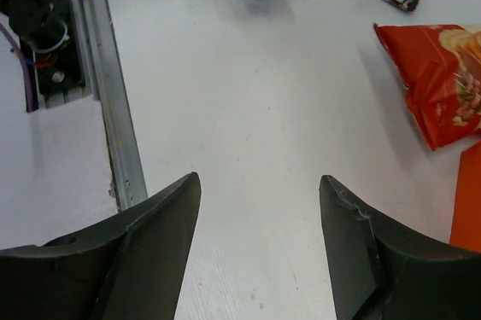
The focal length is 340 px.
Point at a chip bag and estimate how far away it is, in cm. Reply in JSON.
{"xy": [472, 77], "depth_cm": 38.5}
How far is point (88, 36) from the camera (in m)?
0.567
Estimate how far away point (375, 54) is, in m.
0.517
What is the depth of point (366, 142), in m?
0.470
